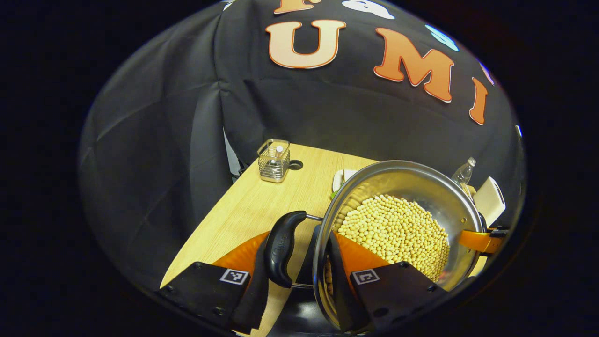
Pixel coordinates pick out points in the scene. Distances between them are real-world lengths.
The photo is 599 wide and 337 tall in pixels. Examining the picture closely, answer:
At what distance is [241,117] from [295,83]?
0.995ft

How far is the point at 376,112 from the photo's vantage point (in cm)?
43.7

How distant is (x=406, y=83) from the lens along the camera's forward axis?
29.7 centimetres

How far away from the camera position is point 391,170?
17.9 centimetres

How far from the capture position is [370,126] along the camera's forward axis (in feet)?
1.614

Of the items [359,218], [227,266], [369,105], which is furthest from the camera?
[369,105]

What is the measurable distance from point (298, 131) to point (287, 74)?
0.914ft

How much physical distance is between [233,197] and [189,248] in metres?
0.221

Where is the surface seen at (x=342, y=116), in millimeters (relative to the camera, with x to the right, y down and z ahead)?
(161, -225, 504)

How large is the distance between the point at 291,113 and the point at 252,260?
0.579 metres

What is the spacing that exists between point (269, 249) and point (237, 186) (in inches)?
14.81

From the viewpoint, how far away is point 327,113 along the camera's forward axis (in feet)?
1.677

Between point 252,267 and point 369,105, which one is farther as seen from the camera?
point 369,105

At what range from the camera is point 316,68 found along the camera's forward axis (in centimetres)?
38.2

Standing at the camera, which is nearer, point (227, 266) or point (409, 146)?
point (227, 266)

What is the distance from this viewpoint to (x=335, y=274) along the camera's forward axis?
7.1cm

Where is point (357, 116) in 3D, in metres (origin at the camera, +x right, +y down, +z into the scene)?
(0.214, -0.222, 0.479)

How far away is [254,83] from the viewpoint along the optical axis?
492mm

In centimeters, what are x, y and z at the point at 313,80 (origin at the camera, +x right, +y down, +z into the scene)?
(5.0, -35.1, 42.3)

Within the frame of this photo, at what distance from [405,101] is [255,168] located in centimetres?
60.0

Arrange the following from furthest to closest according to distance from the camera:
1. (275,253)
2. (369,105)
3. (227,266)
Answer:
(369,105) > (275,253) > (227,266)

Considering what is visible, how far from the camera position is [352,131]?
21.21 inches

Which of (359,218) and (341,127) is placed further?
(341,127)
